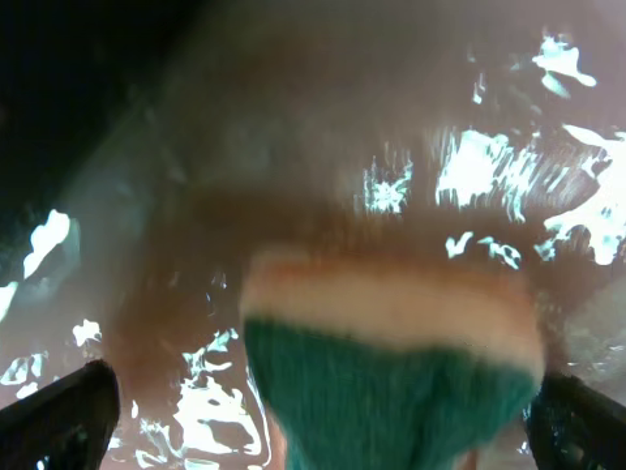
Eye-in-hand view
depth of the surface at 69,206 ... 0.082 metres
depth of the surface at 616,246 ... 0.076 metres
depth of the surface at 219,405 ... 0.097 metres
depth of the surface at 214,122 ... 0.074 metres
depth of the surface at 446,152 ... 0.072 metres
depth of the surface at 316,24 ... 0.067 metres
